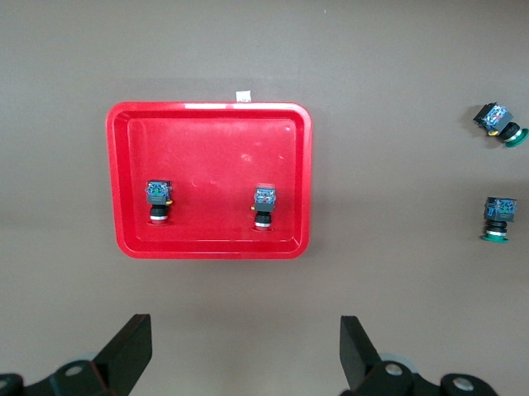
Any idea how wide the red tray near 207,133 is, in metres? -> 0.33
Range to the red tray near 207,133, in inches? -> 21
